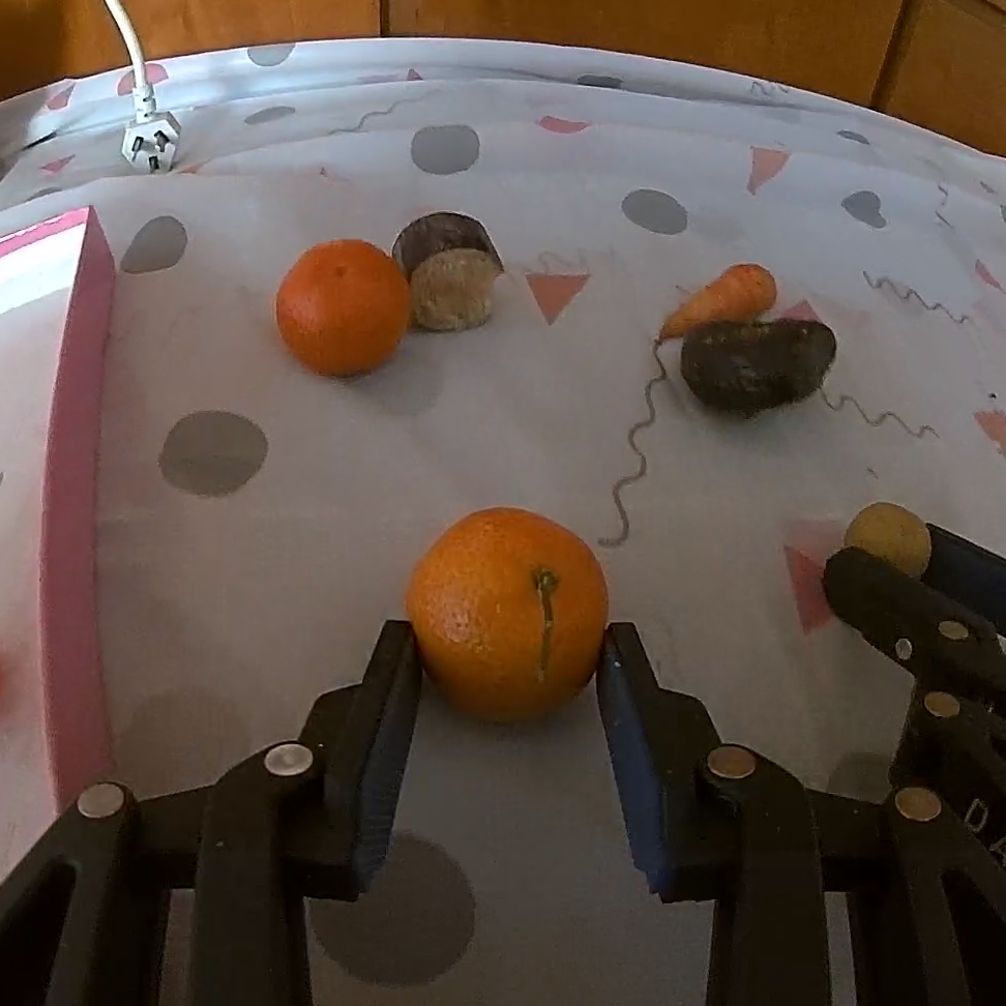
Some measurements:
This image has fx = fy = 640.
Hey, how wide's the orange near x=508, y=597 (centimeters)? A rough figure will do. 4 centimeters
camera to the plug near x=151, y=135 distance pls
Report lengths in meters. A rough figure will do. Around 0.26 meters.
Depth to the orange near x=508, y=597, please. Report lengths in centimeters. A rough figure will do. About 11 centimeters.
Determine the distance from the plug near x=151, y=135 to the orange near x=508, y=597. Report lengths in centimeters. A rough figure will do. Around 31 centimeters.
